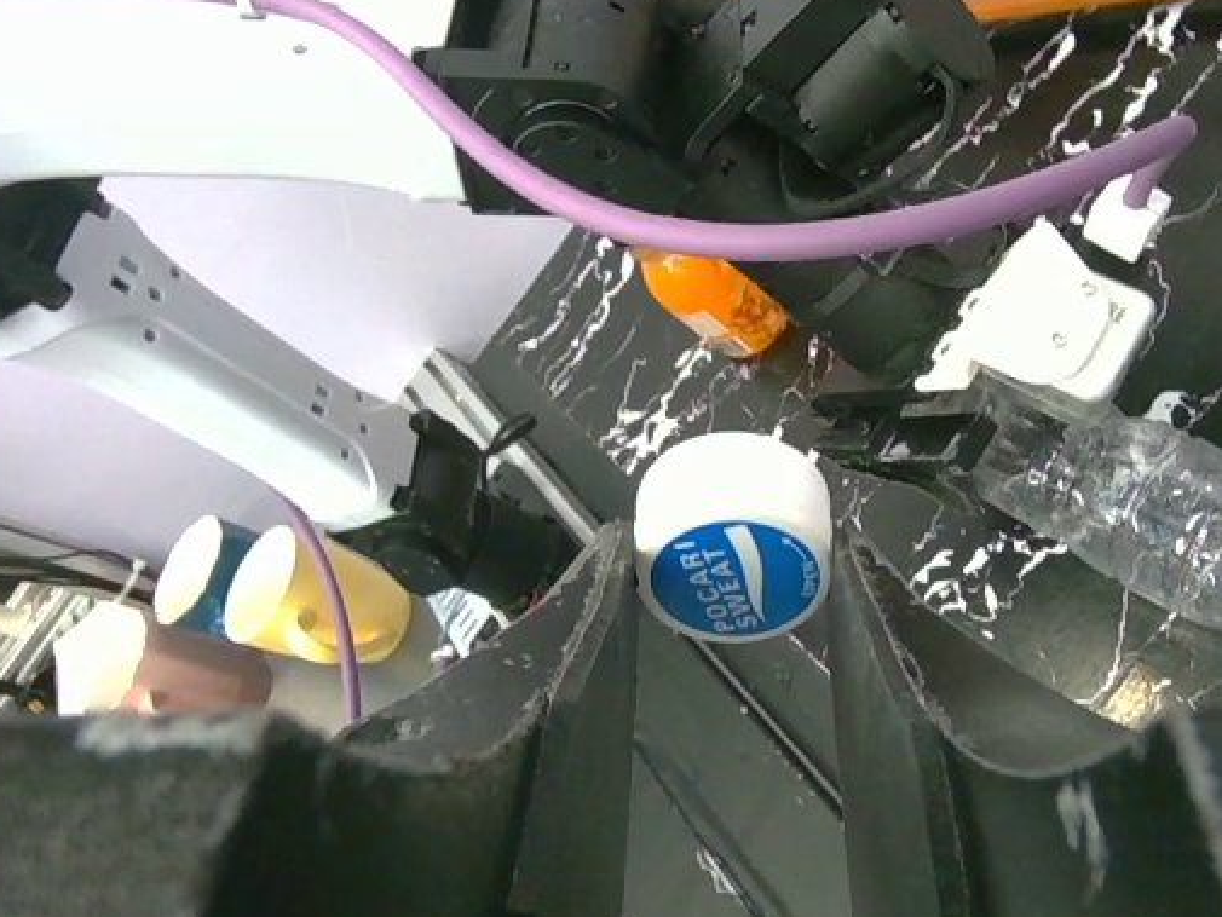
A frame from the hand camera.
When shrinking the frame from the left edge only, which survives the crop longest, the white bottle cap at pixel (731, 511) or the mug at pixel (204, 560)?

the white bottle cap

Is this statement true or false: the mug is not to the left of the white bottle cap at pixel (731, 511)?

false

